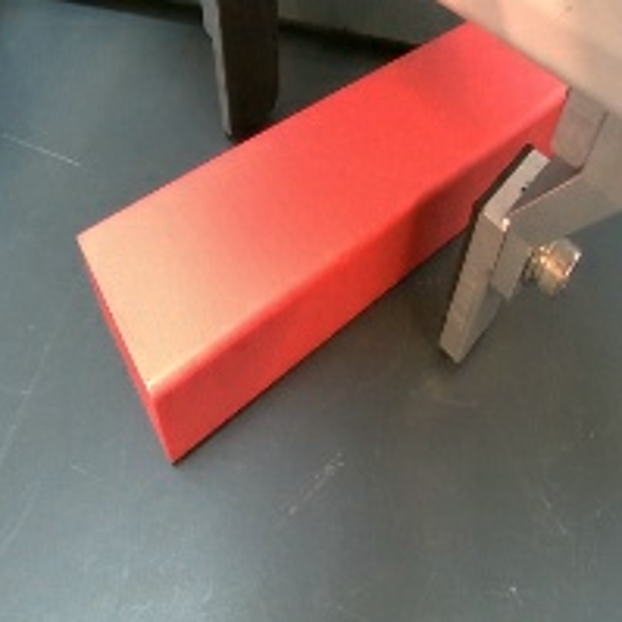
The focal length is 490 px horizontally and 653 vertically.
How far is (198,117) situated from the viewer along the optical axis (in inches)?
6.83

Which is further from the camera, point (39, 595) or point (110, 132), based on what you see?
point (110, 132)

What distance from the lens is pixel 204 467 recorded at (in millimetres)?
115

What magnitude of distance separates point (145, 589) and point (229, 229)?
0.201 ft

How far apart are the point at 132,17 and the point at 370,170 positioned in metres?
0.13

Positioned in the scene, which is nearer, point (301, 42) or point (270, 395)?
point (270, 395)

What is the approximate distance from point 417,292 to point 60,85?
0.460ft

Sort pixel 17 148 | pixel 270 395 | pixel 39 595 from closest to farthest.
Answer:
pixel 39 595 → pixel 270 395 → pixel 17 148

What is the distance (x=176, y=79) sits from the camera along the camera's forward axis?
183 millimetres

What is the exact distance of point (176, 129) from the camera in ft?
0.56

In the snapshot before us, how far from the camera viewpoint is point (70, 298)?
0.442 feet

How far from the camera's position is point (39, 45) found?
0.621 ft

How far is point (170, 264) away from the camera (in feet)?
0.36

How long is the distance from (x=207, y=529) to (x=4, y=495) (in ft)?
0.15

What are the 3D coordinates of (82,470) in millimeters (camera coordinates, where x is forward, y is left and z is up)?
(113, 53, -28)

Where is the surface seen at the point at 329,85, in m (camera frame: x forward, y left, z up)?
(0.186, -0.007, 0.065)

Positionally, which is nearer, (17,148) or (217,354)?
(217,354)

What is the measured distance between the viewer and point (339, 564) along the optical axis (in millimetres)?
106

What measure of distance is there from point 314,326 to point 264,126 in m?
0.07

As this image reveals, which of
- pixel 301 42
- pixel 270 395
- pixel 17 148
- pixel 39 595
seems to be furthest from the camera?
pixel 301 42

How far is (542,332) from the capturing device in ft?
0.45

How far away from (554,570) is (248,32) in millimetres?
132

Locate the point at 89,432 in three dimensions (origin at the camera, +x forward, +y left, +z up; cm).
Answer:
(11.7, 5.3, -2.2)
